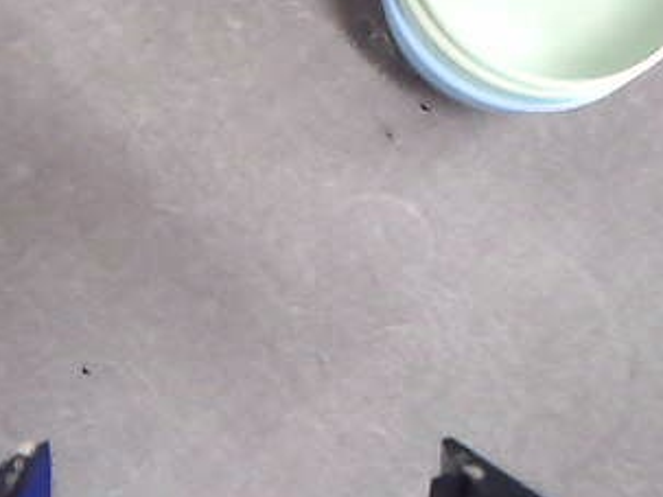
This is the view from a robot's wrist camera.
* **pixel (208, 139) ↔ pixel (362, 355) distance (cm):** 13.3
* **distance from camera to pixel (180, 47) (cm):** 51.4
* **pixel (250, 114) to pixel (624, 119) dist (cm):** 19.3
